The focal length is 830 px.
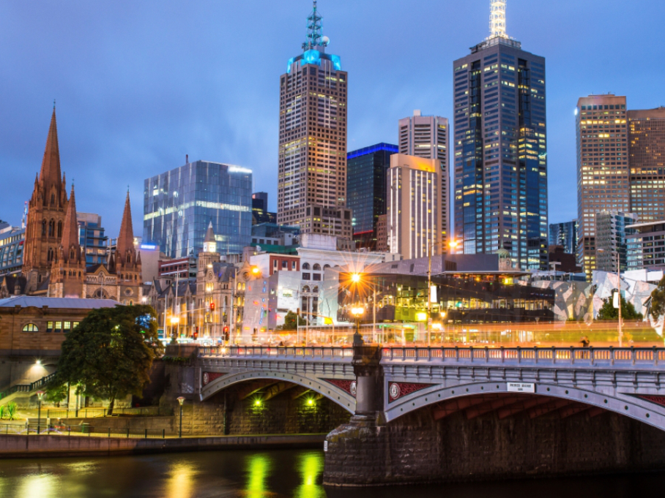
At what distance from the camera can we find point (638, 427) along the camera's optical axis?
204 ft

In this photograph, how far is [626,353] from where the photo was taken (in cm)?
3934

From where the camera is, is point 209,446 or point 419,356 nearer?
point 419,356

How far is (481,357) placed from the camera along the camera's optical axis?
48.1 meters

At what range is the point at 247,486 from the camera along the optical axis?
55696 millimetres

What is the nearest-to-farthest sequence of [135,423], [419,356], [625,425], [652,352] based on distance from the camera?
[652,352] → [419,356] → [625,425] → [135,423]

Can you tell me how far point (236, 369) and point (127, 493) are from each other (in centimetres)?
2125

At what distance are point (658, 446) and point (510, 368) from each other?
25221mm

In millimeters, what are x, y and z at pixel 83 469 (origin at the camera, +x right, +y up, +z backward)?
(-18222, -16170, -60380)

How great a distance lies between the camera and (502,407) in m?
54.2

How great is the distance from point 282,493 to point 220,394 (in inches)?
1023

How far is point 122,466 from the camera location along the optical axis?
6215 cm

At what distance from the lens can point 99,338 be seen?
251ft

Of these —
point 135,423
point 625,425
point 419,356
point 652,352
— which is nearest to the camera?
point 652,352

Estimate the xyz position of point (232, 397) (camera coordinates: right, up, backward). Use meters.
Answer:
(-9.51, -14.15, -78.95)

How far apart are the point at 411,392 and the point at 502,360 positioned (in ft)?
26.4

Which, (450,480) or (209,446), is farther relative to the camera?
(209,446)

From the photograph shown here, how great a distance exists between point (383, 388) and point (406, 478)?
586 centimetres

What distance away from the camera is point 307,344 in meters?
77.8

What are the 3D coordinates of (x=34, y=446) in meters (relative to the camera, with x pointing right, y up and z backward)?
(-23.30, -15.49, -64.31)

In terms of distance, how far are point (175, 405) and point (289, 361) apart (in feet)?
67.5

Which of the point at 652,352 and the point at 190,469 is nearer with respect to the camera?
the point at 652,352

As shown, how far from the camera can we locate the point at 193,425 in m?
77.5
